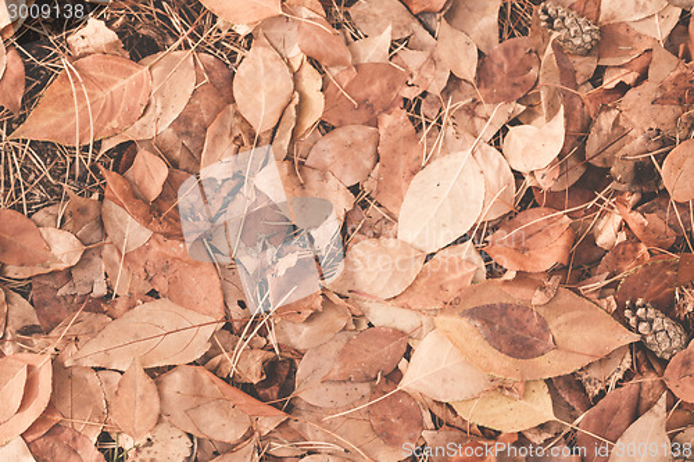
Query: Planning a pinch grasp: is the orange-brown leaf located at <89, 101> narrower than the 0.8 in finger gap? (yes/no)
Result: No
Query: From this photo, how wide is the curled dry leaf located at <561, 321>?
Result: 1.8 in
Query: In actual size, not how it looks in the picture, is the orange-brown leaf located at <89, 101> or the pine cone located at <655, 329> bigger?
Result: The orange-brown leaf
Query: How far is the pine cone located at <655, 329> to the curled dry leaf located at <561, 321>?
Result: 1.9 in
